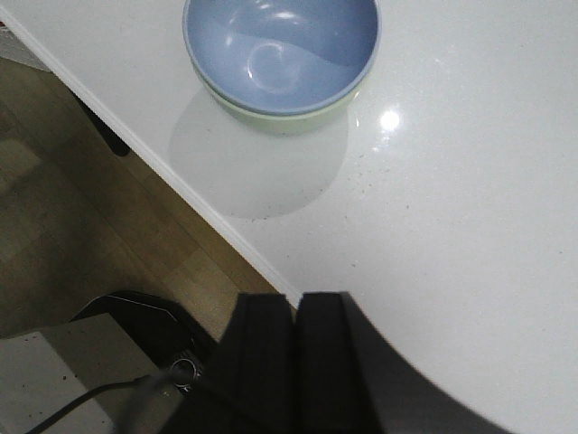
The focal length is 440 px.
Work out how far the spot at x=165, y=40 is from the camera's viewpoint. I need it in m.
Its depth is about 0.391 m.

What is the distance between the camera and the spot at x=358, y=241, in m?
Somewhere near 0.326 m.

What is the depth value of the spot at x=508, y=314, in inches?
Roughly 12.1 in.

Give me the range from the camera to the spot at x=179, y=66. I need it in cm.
Somewhere near 38.1 cm.

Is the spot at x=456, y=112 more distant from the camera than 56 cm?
no

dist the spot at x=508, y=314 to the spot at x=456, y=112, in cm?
Estimated: 16.0 cm.

